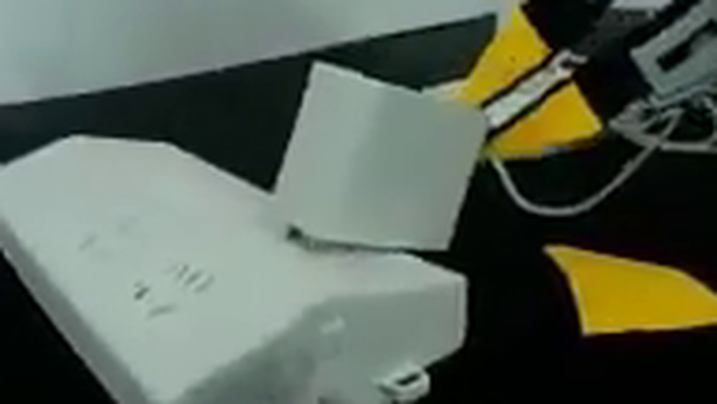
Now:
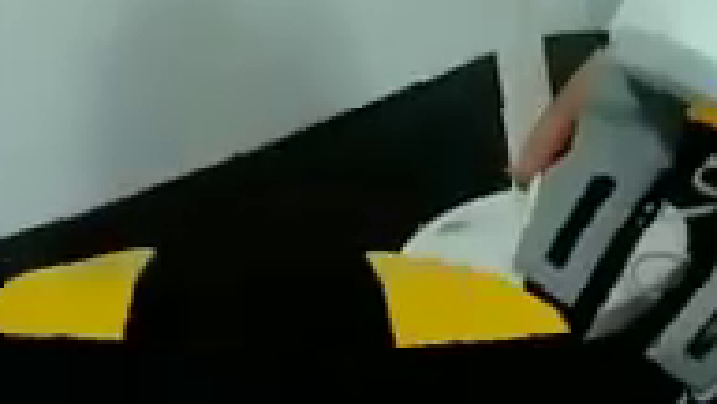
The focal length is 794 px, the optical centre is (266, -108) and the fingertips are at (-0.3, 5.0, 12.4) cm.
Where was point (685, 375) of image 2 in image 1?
[652, 80]
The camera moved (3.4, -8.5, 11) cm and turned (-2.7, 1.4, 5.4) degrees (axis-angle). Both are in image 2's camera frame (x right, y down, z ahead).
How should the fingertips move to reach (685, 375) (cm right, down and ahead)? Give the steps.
Match in image 1: (652, 80)
Lens distortion: too large to triangulate
Depth by eye ~ 15.1 cm
Right of the camera ~ 10.5 cm
Down from the camera ~ 12.1 cm
Offset = (right, down, depth) - fingertips = (10.5, 12.1, 15.1) - (-0.3, 5.0, 12.4) = (10.8, 7.1, 2.7) cm
Would closing now pinch that exact spot? no
